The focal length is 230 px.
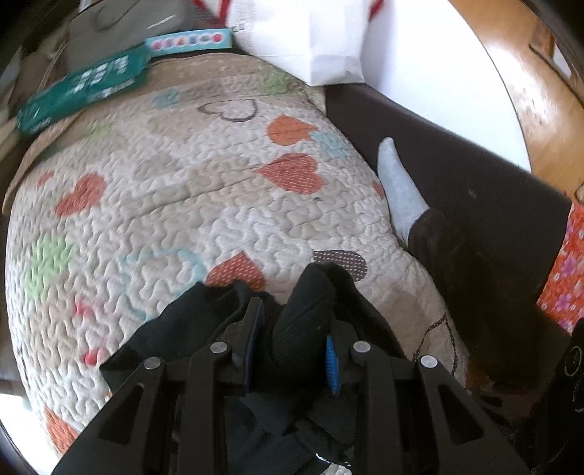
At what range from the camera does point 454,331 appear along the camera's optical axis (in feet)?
0.847

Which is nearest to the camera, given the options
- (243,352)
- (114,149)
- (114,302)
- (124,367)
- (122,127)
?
(243,352)

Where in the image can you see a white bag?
(310, 40)

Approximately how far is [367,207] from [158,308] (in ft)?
1.026

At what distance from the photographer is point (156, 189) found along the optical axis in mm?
243

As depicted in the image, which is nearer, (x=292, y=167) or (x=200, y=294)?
(x=200, y=294)

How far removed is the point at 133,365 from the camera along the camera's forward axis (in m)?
0.142

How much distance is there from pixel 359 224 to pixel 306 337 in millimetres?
244

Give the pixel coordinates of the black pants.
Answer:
[306, 311]

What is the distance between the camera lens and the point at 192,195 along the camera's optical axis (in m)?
0.263

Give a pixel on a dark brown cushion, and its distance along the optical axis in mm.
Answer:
(474, 175), 266 mm

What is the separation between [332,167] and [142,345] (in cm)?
35.7

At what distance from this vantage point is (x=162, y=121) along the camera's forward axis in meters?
0.306

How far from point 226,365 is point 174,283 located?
171mm

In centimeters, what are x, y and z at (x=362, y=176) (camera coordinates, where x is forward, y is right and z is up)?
(37.3, 12.9, 12.3)

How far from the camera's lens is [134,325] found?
175 mm

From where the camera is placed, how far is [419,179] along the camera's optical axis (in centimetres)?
35.5

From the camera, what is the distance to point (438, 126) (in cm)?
30.8

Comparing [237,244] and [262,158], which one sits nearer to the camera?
[237,244]

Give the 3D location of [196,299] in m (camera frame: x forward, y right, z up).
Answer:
(0.186, -0.084, -0.049)
